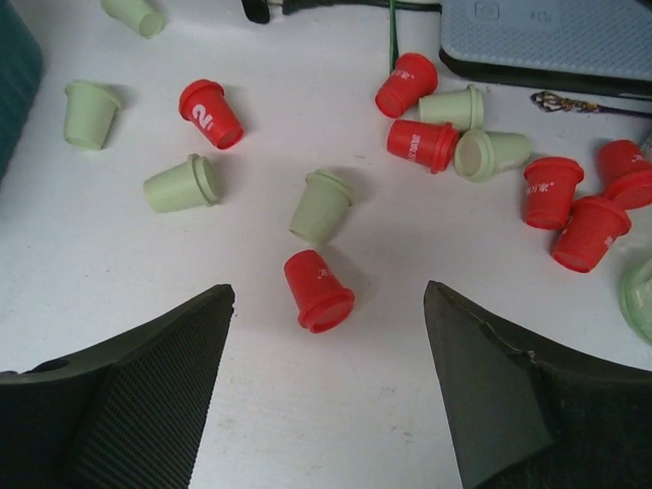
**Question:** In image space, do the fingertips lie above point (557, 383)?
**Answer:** Yep.

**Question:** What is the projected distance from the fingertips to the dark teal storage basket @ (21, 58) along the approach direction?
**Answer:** About 21.5 centimetres, forward only.

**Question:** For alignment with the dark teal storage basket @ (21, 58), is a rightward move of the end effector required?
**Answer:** nope

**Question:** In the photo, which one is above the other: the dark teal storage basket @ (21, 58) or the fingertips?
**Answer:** In the photo, the dark teal storage basket @ (21, 58) is above the fingertips.

